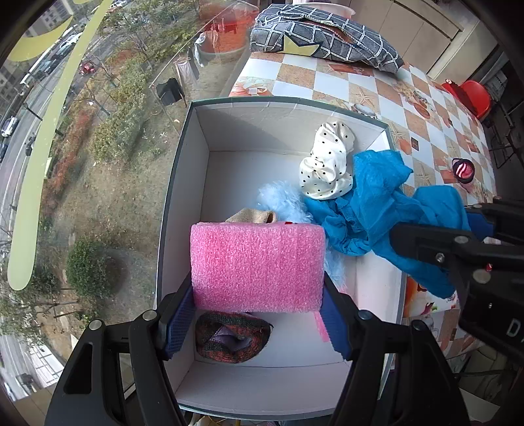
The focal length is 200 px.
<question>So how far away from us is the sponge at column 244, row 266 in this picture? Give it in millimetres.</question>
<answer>96 mm</answer>
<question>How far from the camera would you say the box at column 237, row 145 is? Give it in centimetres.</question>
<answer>24.0 cm</answer>
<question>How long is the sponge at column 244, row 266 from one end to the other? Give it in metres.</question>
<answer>0.067 m</answer>
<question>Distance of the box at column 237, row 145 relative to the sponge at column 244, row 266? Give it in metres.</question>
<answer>0.188 m</answer>
